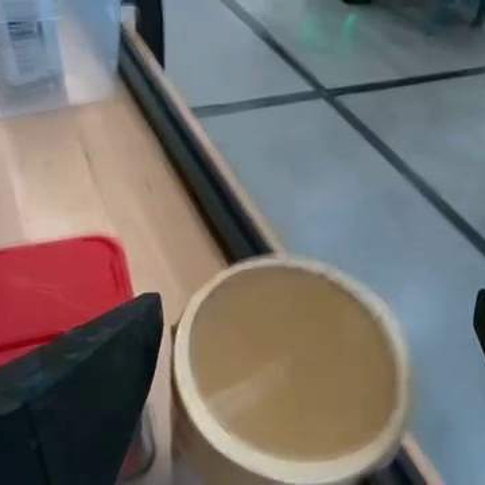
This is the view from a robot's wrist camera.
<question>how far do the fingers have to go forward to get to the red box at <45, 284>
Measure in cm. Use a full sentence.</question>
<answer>In the pointing direction, the distance still to close between the jaws and the red box at <45, 284> is 2.6 centimetres.</answer>
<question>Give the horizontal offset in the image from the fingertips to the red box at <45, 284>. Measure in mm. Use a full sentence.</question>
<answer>With respect to the gripper tips, the lateral displacement of the red box at <45, 284> is 81 millimetres to the left.</answer>
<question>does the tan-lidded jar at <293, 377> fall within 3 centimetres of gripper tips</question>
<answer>Yes</answer>
